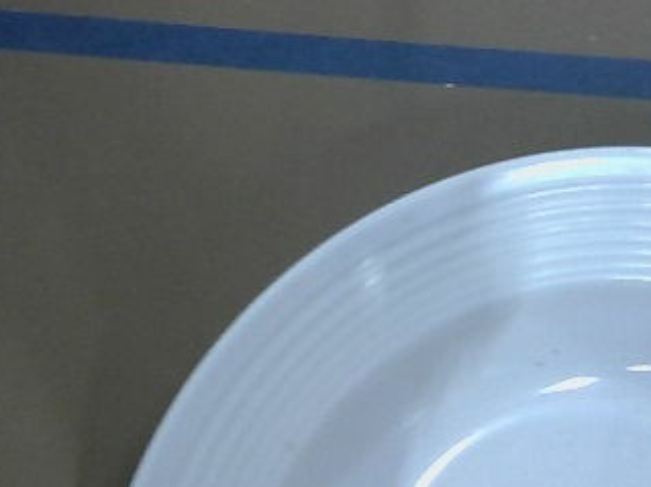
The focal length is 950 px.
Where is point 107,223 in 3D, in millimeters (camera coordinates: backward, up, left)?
(-240, 5, 55)

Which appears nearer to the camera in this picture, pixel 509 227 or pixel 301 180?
pixel 509 227

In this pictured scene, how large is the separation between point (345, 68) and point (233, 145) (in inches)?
1.36

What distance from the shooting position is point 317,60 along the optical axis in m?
0.239

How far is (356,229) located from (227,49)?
6.4 centimetres

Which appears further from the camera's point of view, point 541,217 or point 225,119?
point 225,119

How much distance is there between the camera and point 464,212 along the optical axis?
20.7cm

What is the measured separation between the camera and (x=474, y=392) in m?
0.223

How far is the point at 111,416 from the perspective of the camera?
239 mm

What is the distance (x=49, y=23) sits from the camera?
241 mm

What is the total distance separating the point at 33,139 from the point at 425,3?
0.346ft

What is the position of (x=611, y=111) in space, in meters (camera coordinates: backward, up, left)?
(-0.237, 0.034, -0.072)

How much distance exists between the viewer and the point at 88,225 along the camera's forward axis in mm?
240

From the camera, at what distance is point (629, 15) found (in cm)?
23.7

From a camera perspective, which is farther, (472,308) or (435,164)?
(435,164)

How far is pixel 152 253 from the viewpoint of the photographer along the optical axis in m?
0.239

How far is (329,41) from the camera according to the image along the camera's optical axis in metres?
0.239

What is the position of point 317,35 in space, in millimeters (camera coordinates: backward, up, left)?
(-239, 53, 2)

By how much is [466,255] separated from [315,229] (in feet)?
0.147

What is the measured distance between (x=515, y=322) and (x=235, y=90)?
0.296ft
